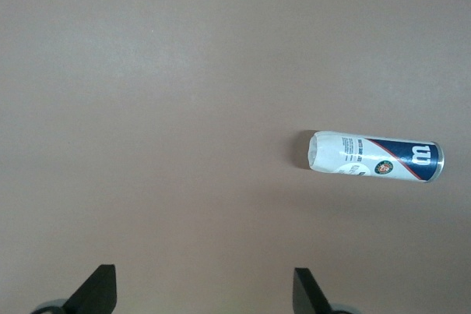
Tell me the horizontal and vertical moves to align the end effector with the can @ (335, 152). Right: 19.8 cm / up: 6.3 cm
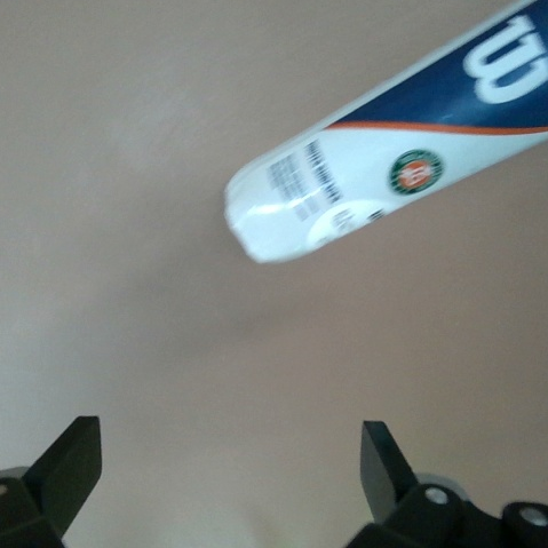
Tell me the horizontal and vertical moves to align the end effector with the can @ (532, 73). Right: 14.0 cm / up: 15.5 cm
